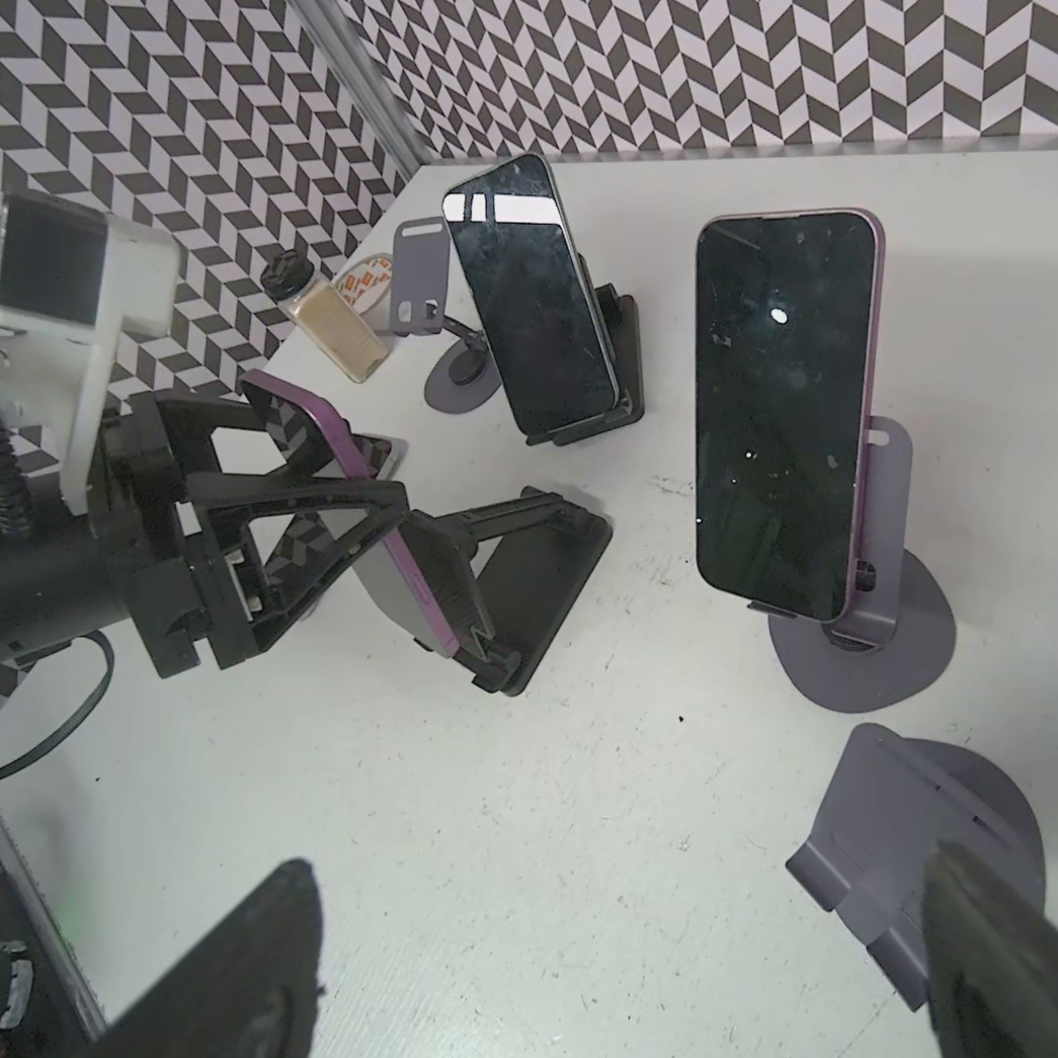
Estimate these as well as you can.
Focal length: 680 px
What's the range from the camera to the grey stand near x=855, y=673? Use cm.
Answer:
That's 32.1 centimetres.
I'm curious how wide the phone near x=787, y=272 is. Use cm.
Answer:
That'd be about 6.6 centimetres.
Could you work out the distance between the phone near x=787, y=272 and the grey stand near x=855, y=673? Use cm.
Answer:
About 17.9 centimetres, straight-line.
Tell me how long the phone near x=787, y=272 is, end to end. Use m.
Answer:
0.144 metres.
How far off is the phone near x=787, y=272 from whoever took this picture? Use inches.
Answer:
It's 9.5 inches away.
